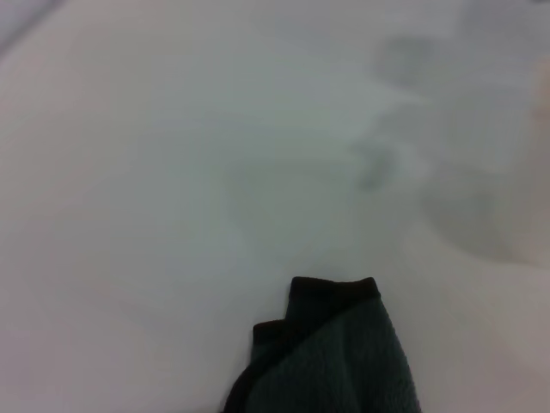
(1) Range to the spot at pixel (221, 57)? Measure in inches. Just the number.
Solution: 13.2
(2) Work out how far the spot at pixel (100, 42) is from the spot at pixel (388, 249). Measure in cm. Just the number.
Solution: 23.3
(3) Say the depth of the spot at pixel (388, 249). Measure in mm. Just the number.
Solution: 245
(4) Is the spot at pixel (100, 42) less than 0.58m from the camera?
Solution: Yes.
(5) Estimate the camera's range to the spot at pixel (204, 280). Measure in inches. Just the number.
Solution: 9.3
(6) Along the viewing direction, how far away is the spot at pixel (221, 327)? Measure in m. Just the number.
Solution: 0.221
